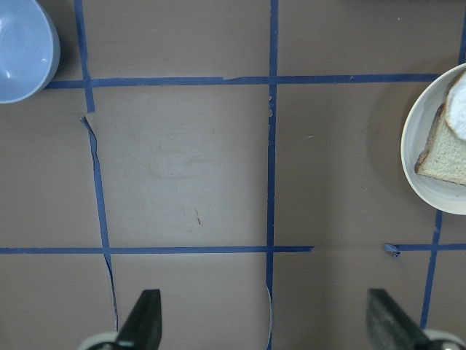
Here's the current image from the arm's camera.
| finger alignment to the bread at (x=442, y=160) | 25.6 cm to the right / 4.7 cm up |
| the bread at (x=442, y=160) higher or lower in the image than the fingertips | higher |
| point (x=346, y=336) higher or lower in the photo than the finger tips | lower |
